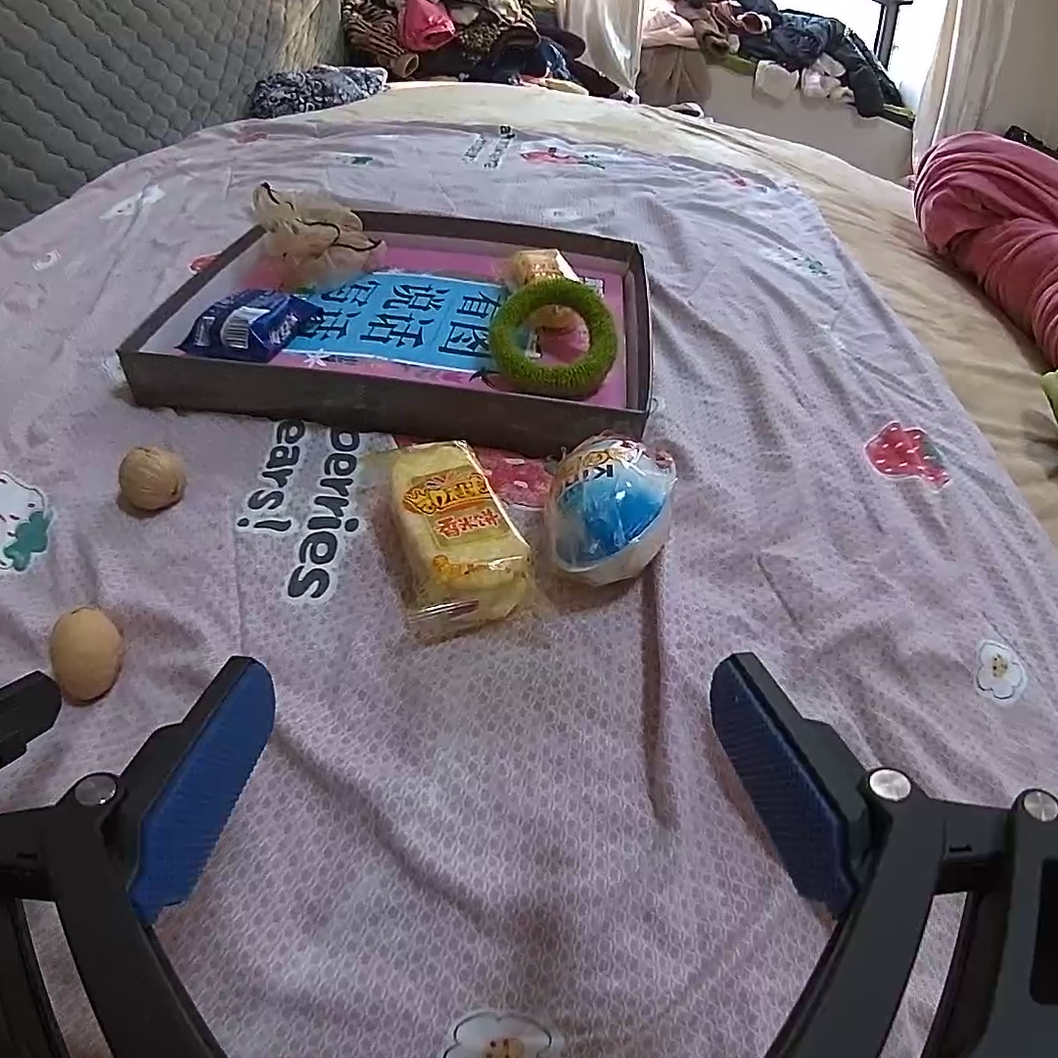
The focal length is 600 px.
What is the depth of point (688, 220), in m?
0.54
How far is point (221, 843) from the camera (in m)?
0.14
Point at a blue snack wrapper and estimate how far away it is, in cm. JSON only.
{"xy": [249, 325], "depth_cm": 31.8}
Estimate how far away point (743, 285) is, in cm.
45.3
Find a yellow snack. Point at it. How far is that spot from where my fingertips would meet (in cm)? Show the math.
Where the fingertips would meet: at (501, 661), depth ≈ 12.9 cm
Yellow snack: at (466, 551), depth ≈ 20.6 cm
Forward = object depth - fingertip depth = 20.6 - 12.9 = 7.7 cm
Right of the fingertips ≈ -1.2 cm
Down from the fingertips ≈ -1.7 cm
Straight-line distance = √(forward² + right² + down²) = √(7.7² + (-1.2)² + (-1.7)²) = 8.0 cm
